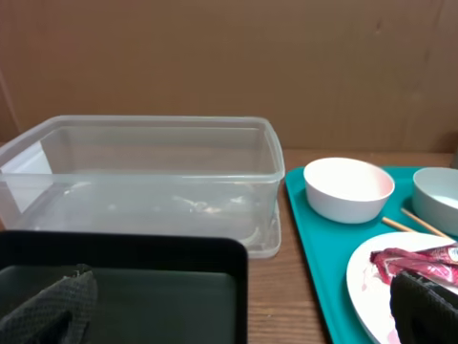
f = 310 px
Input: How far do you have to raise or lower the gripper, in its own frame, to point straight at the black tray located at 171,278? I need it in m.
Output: 0.166m down
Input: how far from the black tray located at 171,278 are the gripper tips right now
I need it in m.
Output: 0.247m
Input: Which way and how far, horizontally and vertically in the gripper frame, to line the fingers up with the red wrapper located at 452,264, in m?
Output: 0.197m right / 0.133m down
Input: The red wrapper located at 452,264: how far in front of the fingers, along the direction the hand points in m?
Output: 0.153m
